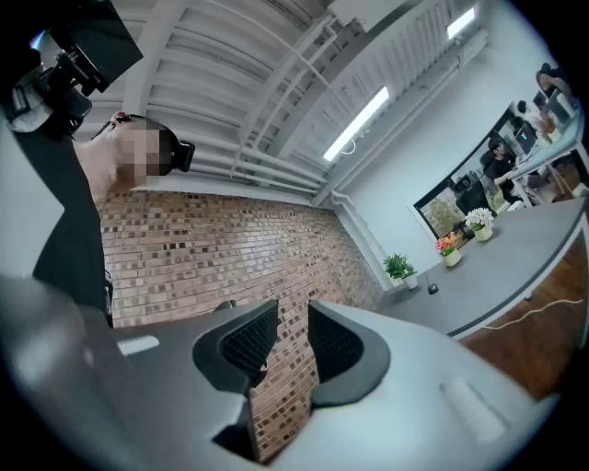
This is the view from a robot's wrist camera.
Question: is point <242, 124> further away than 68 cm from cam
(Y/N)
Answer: Y

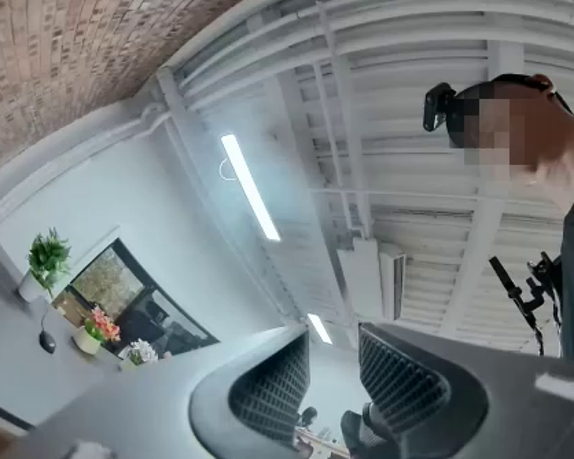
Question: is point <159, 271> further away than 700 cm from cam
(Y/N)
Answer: N

